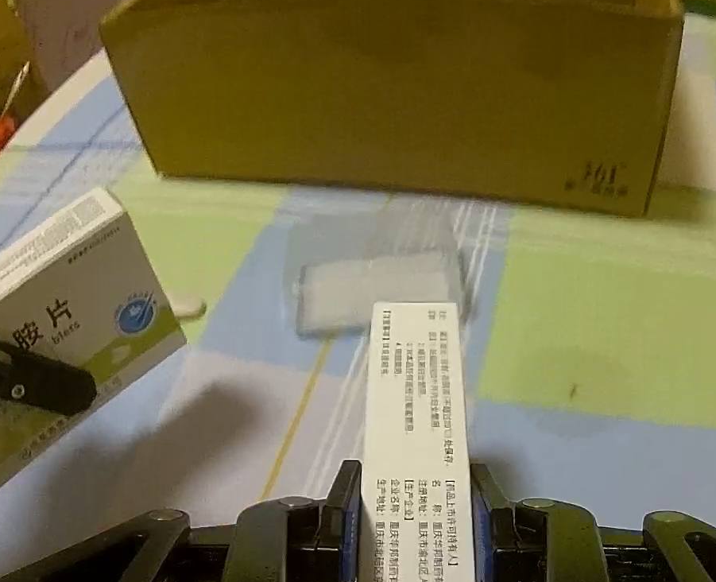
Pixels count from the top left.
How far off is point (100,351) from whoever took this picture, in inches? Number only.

8.2

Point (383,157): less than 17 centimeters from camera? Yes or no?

No

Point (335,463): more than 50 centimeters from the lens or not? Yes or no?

No

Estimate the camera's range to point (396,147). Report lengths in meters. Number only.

0.340

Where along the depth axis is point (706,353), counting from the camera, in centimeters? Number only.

25.5

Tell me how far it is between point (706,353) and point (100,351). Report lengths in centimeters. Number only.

27.0

